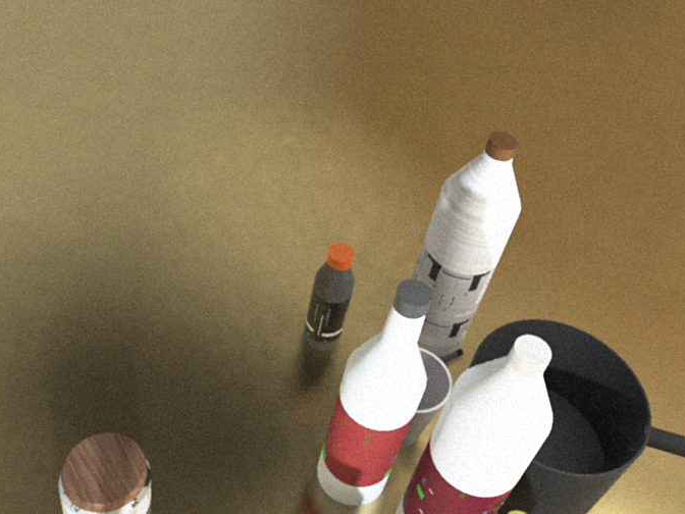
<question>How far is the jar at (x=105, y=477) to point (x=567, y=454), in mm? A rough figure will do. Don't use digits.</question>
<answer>five hundred twenty millimetres</answer>
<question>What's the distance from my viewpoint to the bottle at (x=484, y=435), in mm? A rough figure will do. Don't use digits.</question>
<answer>six hundred forty-seven millimetres</answer>
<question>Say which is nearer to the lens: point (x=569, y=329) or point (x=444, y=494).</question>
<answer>point (x=444, y=494)</answer>
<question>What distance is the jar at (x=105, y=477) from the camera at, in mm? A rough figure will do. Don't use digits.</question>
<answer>seven hundred twenty-two millimetres</answer>
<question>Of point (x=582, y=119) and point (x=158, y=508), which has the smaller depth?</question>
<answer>point (x=158, y=508)</answer>
